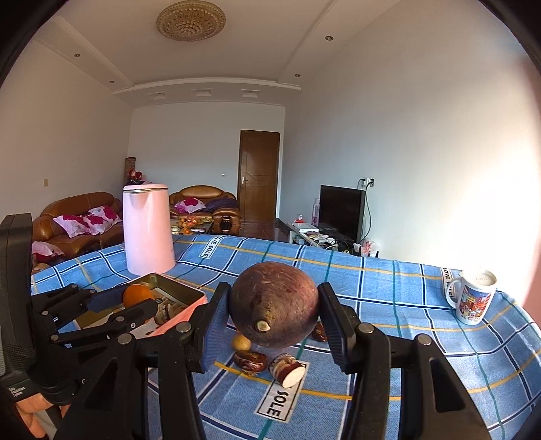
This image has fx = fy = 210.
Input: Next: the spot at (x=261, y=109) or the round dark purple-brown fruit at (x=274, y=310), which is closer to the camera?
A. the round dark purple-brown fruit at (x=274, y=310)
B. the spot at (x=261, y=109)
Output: A
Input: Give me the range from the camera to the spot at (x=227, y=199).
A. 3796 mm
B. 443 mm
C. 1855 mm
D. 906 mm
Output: A
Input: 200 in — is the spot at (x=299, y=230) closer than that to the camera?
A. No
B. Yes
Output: B
